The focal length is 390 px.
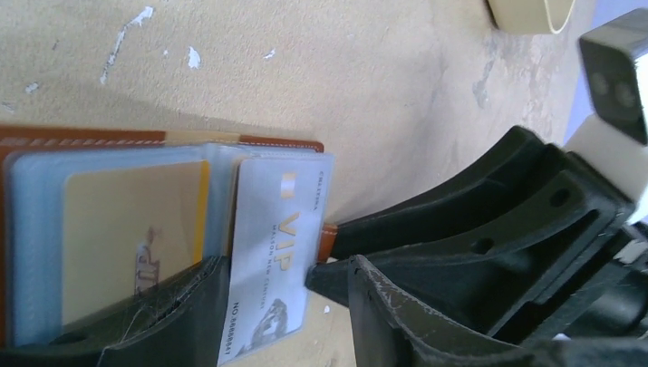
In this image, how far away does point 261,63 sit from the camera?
16.6 centimetres

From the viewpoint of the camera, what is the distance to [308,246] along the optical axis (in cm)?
18.2

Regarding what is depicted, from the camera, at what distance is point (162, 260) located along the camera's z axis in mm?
127

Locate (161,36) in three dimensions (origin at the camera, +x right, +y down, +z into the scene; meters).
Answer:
(-0.056, -0.050, 0.133)

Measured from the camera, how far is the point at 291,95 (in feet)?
0.60

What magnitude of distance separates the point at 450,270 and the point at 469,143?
203mm

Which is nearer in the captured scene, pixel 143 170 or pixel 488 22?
pixel 143 170

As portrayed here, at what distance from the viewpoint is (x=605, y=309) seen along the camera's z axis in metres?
0.17

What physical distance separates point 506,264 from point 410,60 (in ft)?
0.47

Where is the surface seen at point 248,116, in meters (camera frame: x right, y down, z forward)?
(-0.032, -0.029, 0.167)

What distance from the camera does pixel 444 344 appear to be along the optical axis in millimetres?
68

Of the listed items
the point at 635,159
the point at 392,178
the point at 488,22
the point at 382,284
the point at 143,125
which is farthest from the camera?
the point at 488,22

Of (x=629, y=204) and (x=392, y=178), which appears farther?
(x=392, y=178)

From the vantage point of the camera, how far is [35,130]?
111 millimetres

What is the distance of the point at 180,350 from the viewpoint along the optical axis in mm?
86

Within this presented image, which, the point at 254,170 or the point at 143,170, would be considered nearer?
the point at 143,170

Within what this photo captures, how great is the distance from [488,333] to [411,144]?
0.14 meters

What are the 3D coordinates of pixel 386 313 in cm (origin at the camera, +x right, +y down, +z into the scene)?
(1.4, 2.9, 8.8)

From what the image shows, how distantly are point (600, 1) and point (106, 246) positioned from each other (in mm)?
728

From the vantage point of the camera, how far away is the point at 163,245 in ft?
0.41

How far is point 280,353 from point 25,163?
16.5 centimetres

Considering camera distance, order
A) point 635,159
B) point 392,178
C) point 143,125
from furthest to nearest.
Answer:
point 392,178 > point 635,159 > point 143,125
